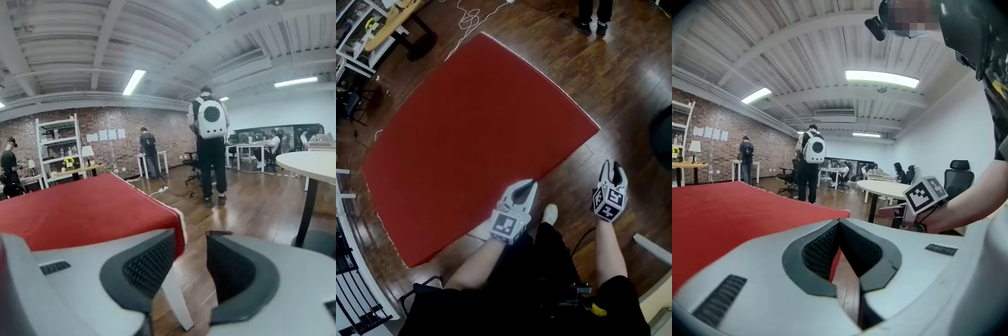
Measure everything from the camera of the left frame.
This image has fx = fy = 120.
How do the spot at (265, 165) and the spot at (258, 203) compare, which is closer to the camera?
the spot at (258, 203)
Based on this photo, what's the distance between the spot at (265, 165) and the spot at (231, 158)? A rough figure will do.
approximately 1.5 meters
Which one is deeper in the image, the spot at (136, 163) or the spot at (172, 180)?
the spot at (136, 163)
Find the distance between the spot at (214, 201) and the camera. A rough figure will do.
approximately 1.7 meters
